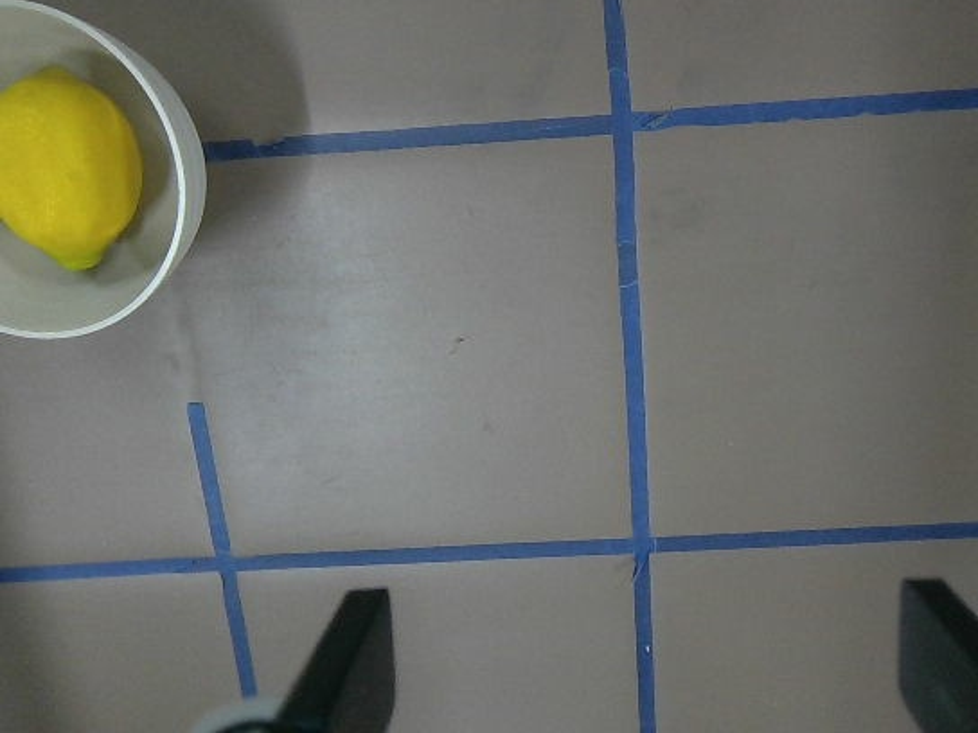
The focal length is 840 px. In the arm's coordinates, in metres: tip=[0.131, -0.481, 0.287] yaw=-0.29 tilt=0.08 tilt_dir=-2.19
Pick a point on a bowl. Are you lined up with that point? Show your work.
Bowl: pixel (49, 300)
Where the gripper would land: (619, 313)
Gap right in the image ≈ -0.283 m
Gap up in the image ≈ 0.020 m
Image right, in the arm's axes = (cos(yaw), sin(yaw)) = (cos(-0.29), sin(-0.29)) = (0.958, -0.286)
Image up, in the arm's axes = (-sin(yaw), cos(yaw)) = (0.286, 0.958)
Move = gap right * image right + gap up * image up = -0.283 * (0.958, -0.286) + 0.020 * (0.286, 0.958) = (-0.265, 0.100) m
New position = tip + move = (0.131, -0.481) + (-0.265, 0.100) = (-0.134, -0.381) m
Length of the move = sqrt((-0.265)^2 + 0.100^2) = 0.283 m
Lined up (within 0.02 m)? 0.283 >= 0.02, so no
